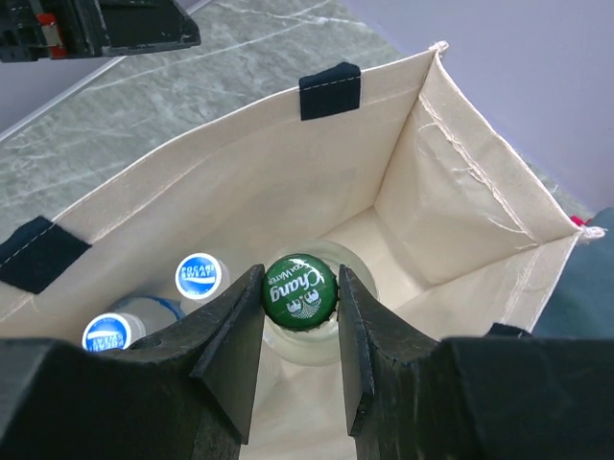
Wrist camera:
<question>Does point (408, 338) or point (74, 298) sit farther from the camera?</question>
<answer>point (74, 298)</answer>
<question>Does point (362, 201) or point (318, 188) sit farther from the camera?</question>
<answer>point (362, 201)</answer>
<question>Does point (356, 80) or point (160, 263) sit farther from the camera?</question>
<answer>point (160, 263)</answer>
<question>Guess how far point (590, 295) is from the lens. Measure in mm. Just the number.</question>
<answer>377</answer>
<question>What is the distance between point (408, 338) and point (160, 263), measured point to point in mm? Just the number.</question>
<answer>235</answer>
